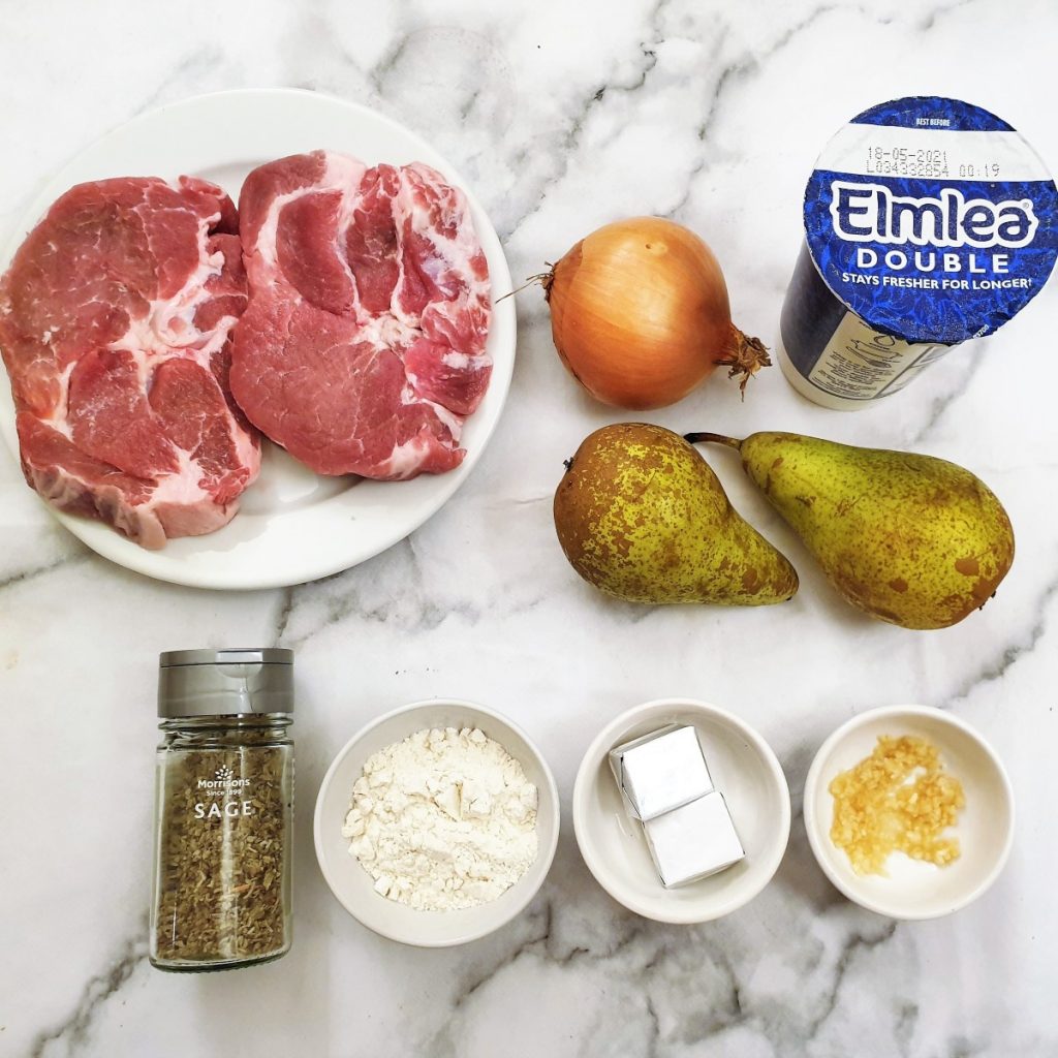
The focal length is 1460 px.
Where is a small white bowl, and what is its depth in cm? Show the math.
Position in the image: (362, 881)
Edge pixels: (390, 938), (470, 704)
Span in pixels = √((470 - 390)² + (938 - 704)²) = 247 px
Physical span ≈ 8.4 cm
Depth = focal length × physical span / span in pixels = 1460 × 8.4 / 247 = 49.7 cm
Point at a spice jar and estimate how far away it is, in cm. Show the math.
Position in the image: (223, 809)
Edge pixels: (217, 968), (229, 651)
Span in pixels = √((229 - 217)² + (968 - 651)²) = 317 px
Physical span ≈ 10.4 cm
Depth = focal length × physical span / span in pixels = 1460 × 10.4 / 317 = 47.9 cm
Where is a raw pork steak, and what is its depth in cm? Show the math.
Position in the image: (359, 315)
Edge pixels: (334, 153), (384, 477)
Span in pixels = √((384 - 334)² + (477 - 153)²) = 328 px
Physical span ≈ 11.4 cm
Depth = focal length × physical span / span in pixels = 1460 × 11.4 / 328 = 50.7 cm
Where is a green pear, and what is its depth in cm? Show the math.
Position in the image: (887, 525)
Edge pixels: (687, 436), (998, 585)
Span in pixels = √((998 - 687)² + (585 - 436)²) = 345 px
Physical span ≈ 11.5 cm
Depth = focal length × physical span / span in pixels = 1460 × 11.5 / 345 = 48.7 cm
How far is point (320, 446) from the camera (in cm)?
50.0
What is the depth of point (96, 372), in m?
0.498
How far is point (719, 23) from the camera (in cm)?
54.9
